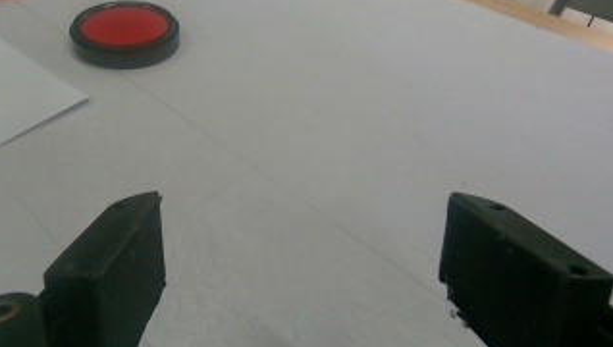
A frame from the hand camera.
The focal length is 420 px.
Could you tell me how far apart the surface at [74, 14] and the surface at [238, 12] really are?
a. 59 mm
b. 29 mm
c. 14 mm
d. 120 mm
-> d. 120 mm
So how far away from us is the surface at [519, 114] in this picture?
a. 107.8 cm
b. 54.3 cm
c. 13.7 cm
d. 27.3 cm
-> d. 27.3 cm
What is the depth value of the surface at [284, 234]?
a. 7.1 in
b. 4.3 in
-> a. 7.1 in
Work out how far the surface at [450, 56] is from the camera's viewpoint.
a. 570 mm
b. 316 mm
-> b. 316 mm
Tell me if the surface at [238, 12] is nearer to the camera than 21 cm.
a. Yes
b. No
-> b. No
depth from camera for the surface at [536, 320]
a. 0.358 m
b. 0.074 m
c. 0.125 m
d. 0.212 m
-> b. 0.074 m
